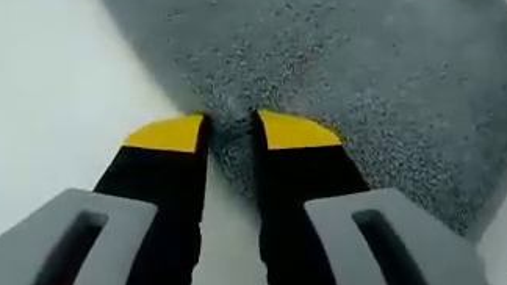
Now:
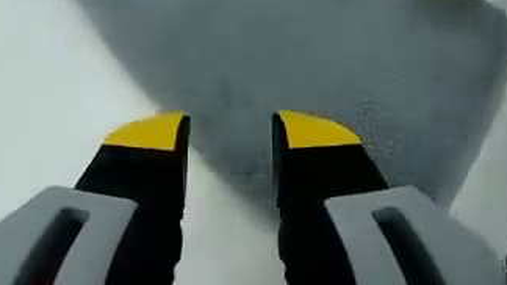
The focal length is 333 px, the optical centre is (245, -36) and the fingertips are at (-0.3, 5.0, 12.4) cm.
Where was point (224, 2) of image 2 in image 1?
out of view
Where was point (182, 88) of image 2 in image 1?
[179, 53]
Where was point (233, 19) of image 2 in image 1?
out of view
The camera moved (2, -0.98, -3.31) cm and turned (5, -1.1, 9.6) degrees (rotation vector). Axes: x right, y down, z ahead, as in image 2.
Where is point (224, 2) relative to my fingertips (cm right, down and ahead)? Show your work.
Same point in image 1: out of view, so can't triangulate
Estimated depth ≈ 22.0 cm
Right of the camera = (x - centre x) * depth / focal length = (224 - 245) * 22.0 / 333 = -1.4 cm
Down from the camera = (y - centre y) * depth / focal length = (2 - (-36)) * 22.0 / 333 = 2.5 cm
From the fingertips = (right, down, depth) - fingertips = (-1.4, 2.5, 22.0) - (-0.3, 5.0, 12.4) = (-1.1, -2.5, 9.6) cm
Between the fingers? no
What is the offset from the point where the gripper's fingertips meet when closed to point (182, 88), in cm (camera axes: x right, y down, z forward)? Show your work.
Same point in image 1: (179, 53)
Lens distortion: too large to triangulate
Estimated depth ≈ 17.6 cm
Right of the camera ≈ -3.6 cm
Down from the camera ≈ 7.0 cm
From the fingertips = (right, down, depth) - fingertips = (-3.6, 7.0, 17.6) - (-0.3, 5.0, 12.4) = (-3.3, 2.0, 5.2) cm
Between the fingers? no
